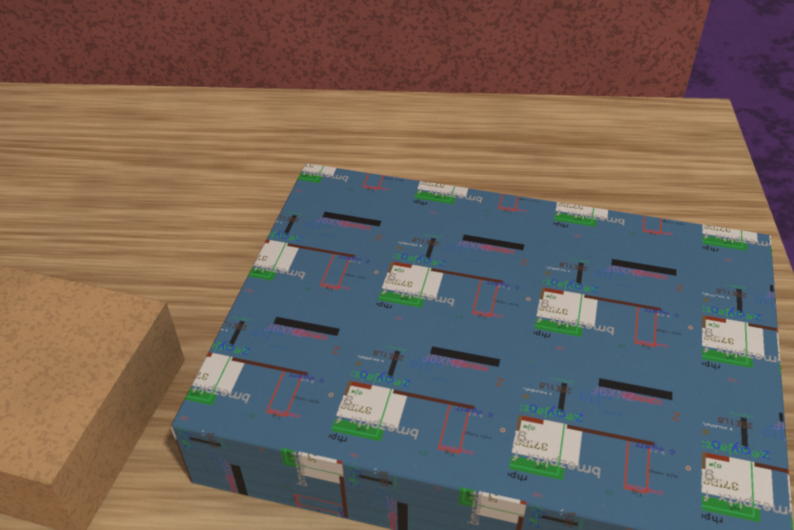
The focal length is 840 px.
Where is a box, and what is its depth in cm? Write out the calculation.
Pixel: (495, 366)
Edge pixels: (222, 326), (783, 413)
Size in the image = sqrt((783 - 222)^2 + (413 - 326)^2) = 568 px
True size ≈ 20.7 cm
Distance from the camera = focal length * true size / size in the image = 840 * 20.7 / 568 = 30.6 cm
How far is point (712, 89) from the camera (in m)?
2.01
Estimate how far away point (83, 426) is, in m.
0.29
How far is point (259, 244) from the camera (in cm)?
41.3
